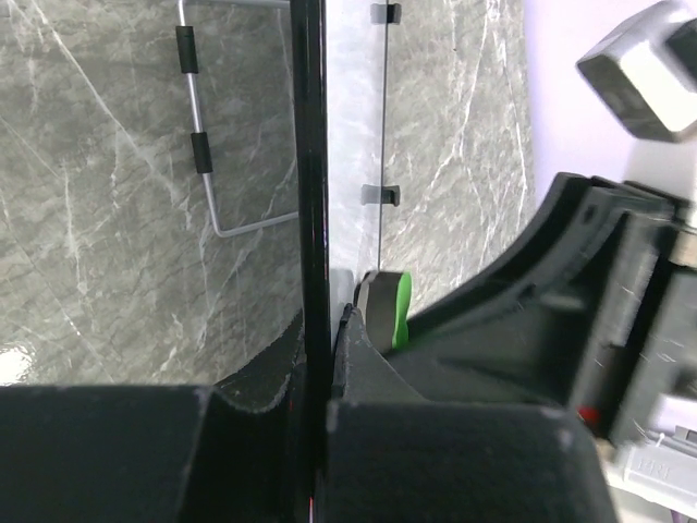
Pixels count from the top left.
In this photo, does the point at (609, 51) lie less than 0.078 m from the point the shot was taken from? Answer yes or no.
No.
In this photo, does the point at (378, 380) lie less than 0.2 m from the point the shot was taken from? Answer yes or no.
Yes.
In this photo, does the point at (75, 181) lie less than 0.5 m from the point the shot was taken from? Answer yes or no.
Yes.
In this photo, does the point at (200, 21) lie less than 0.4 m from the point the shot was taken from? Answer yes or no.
Yes.
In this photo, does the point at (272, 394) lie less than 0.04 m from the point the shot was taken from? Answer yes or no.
No.
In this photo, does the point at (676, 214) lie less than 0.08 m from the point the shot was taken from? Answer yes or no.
No.
